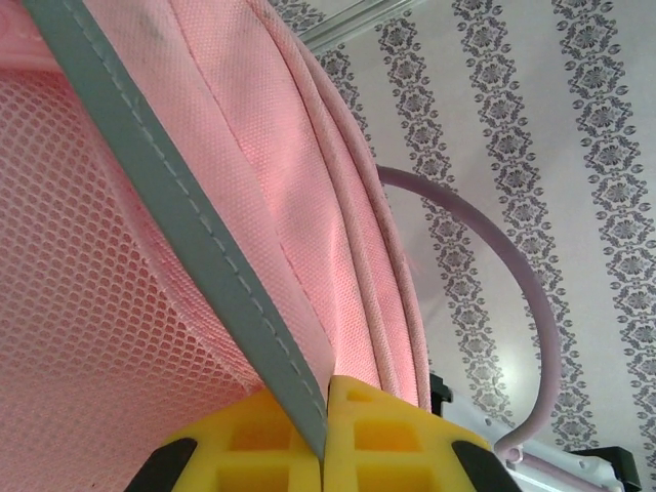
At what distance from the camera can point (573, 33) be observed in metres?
0.599

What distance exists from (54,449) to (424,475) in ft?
0.278

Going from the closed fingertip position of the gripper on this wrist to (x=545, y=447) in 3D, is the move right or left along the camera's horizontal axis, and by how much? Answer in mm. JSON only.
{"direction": "right", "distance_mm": 160}

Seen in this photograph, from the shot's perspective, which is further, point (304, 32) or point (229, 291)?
point (304, 32)

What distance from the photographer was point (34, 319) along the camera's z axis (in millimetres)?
87

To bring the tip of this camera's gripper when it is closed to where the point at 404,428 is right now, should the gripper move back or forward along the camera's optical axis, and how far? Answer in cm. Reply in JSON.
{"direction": "back", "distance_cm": 2.3}

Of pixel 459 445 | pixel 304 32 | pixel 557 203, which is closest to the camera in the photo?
pixel 459 445

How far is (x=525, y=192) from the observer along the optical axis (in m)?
0.683

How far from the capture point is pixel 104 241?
8.5cm

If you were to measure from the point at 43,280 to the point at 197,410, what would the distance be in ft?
0.145

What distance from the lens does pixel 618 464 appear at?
12.17 inches

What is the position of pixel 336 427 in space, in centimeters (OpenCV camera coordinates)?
(0.3, 3.0, 6.8)

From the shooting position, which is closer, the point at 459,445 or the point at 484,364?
the point at 459,445

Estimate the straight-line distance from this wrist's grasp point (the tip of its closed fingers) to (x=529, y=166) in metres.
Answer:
0.695

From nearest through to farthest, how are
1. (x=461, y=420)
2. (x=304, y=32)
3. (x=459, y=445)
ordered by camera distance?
1. (x=459, y=445)
2. (x=461, y=420)
3. (x=304, y=32)

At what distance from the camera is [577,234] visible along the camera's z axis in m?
0.662

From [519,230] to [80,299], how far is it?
0.734 m

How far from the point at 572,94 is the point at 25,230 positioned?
738mm

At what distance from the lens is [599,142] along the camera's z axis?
0.618m

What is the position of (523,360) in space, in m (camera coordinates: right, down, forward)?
(0.381, 0.209, 0.754)

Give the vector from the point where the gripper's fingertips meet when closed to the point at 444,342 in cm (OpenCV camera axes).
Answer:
(24.9, 15.5, 72.3)

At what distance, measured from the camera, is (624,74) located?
22.98 inches

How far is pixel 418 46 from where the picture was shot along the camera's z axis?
70.2 centimetres

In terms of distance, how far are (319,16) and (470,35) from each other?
265 millimetres

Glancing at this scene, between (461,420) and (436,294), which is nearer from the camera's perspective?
(461,420)

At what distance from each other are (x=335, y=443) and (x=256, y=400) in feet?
0.065

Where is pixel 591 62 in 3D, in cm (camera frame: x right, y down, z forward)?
(40.6, -28.1, 59.8)
